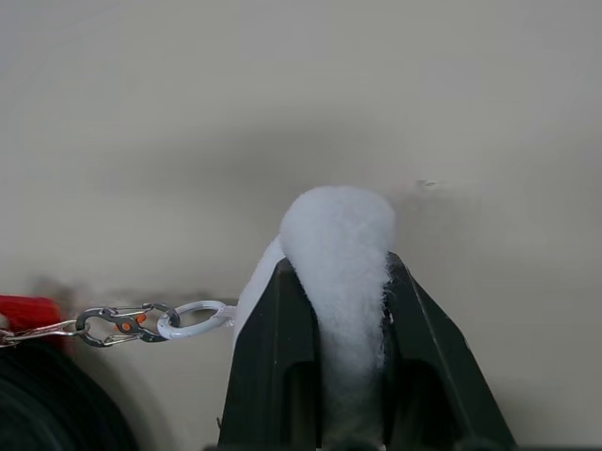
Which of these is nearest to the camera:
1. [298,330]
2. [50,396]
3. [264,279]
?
[298,330]

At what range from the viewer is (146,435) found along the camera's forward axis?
0.124 m

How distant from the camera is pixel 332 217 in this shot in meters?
0.074

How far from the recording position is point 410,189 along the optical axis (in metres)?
0.123

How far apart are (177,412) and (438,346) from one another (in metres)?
0.102

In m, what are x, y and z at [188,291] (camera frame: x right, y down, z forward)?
(-0.039, 0.024, 0.132)

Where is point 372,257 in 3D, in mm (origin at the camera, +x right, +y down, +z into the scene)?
(15, 6, 71)

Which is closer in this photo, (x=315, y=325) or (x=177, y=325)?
(x=315, y=325)

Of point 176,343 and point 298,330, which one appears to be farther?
point 176,343

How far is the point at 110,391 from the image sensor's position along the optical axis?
5.14 inches

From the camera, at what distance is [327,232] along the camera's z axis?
72 millimetres

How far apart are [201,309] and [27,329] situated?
6.5 cm

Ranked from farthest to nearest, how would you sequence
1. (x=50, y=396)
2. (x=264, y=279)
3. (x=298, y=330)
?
(x=50, y=396)
(x=264, y=279)
(x=298, y=330)

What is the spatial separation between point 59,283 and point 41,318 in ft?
0.054

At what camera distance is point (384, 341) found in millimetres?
65

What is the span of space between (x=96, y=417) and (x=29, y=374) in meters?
0.027

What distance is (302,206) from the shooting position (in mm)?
77

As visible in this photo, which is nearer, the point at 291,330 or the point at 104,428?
the point at 291,330

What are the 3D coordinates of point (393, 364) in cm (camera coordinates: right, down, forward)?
(1.6, 2.3, 6.0)

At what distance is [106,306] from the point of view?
139 mm

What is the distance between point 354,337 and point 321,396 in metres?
0.011

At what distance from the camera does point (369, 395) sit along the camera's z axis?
0.064 meters

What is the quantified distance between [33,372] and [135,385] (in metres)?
0.034
